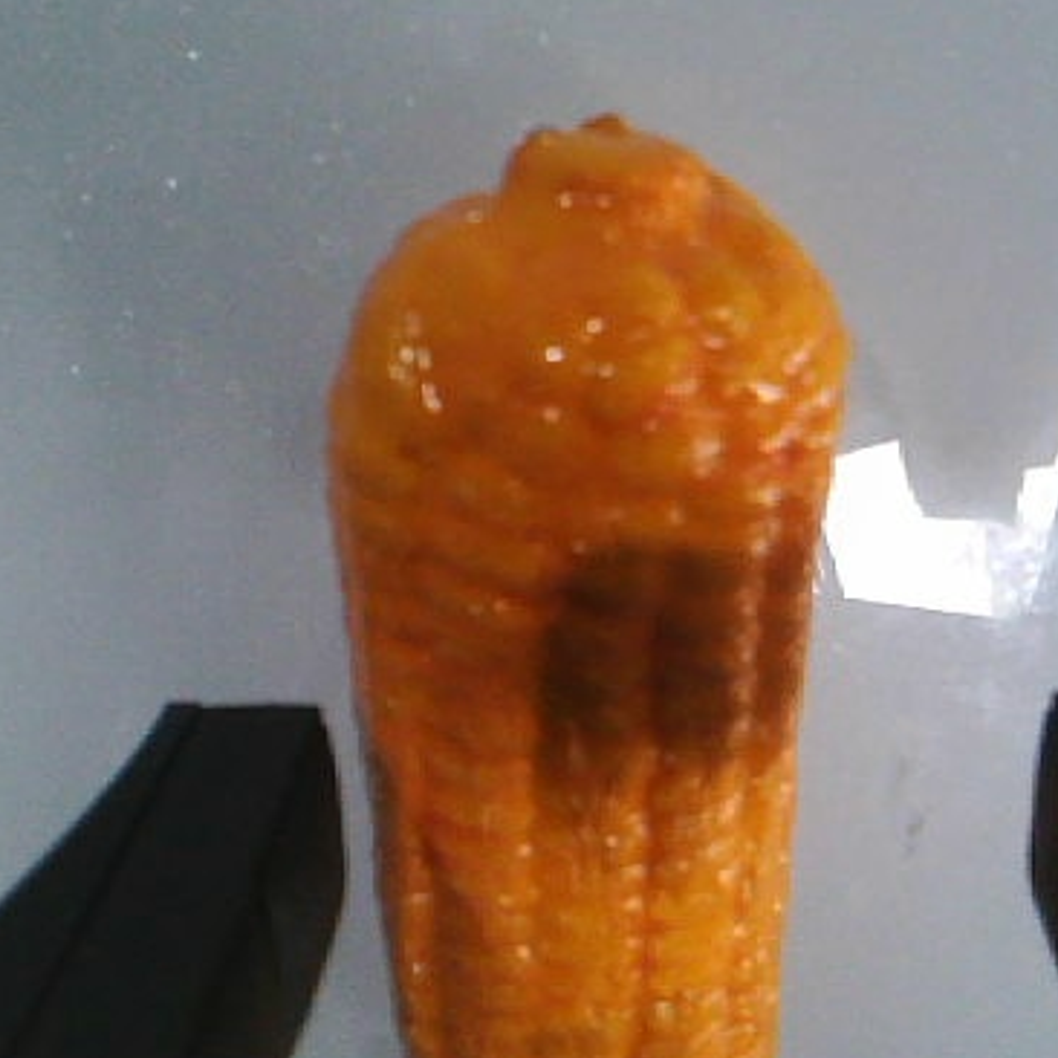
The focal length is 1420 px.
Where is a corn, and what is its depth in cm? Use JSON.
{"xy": [585, 397], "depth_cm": 10.9}
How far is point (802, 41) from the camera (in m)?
0.14
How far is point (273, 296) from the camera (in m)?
0.15
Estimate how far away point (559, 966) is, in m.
0.12
